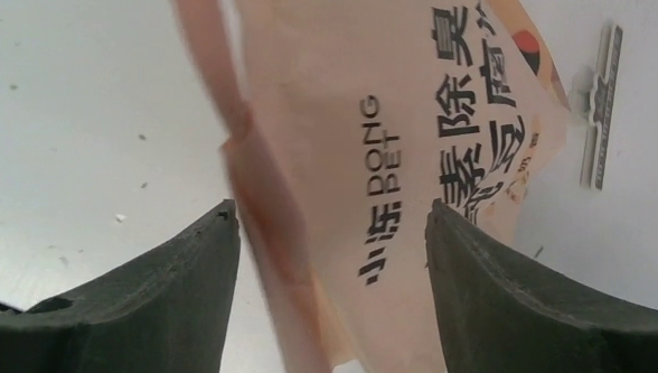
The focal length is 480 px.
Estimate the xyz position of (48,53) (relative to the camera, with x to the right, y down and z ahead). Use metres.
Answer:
(-0.167, -0.080, 0.284)

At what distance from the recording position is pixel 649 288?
0.45m

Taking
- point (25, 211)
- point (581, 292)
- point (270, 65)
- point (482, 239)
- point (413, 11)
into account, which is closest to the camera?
point (581, 292)

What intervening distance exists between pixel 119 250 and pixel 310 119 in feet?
0.69

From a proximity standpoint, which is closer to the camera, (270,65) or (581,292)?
(581,292)

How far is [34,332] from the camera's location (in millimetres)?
49

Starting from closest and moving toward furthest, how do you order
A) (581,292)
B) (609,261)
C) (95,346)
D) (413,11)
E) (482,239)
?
(95,346) < (581,292) < (482,239) < (413,11) < (609,261)

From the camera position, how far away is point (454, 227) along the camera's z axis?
4.66 inches

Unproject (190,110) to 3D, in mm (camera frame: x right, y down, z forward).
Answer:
(-89, -50, 311)

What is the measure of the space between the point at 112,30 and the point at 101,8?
0.01 meters

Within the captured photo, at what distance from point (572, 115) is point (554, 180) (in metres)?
0.06

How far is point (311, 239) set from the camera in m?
0.15

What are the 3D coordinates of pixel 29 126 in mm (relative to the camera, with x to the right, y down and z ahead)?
(-176, -36, 284)

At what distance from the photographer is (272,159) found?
139 mm

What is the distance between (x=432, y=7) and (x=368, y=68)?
41 millimetres

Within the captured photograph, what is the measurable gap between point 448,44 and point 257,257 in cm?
10.3

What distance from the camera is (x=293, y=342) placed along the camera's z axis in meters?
0.16

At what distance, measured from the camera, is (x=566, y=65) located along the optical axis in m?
0.41

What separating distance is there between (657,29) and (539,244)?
0.24 meters

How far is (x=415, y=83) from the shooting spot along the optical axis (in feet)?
0.55

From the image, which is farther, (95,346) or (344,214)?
(344,214)

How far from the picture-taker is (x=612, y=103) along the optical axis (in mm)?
419

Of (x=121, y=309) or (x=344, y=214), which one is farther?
(x=344, y=214)
